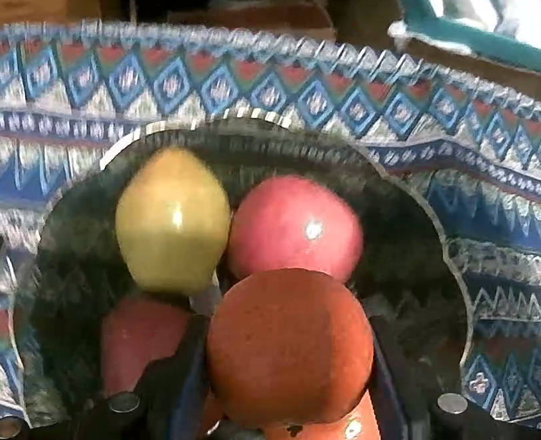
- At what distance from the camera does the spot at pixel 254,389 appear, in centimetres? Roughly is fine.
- Roughly 9 cm from the viewpoint.
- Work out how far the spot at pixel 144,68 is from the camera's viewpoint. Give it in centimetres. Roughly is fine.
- 28 cm from the camera.
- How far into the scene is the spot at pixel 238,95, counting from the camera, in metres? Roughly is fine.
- Roughly 0.29 m.
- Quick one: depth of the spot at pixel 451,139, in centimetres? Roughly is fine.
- Roughly 28 cm.
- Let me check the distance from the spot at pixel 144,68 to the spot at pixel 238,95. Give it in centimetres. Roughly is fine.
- My estimate is 8 cm.
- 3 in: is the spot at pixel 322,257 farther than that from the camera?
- yes
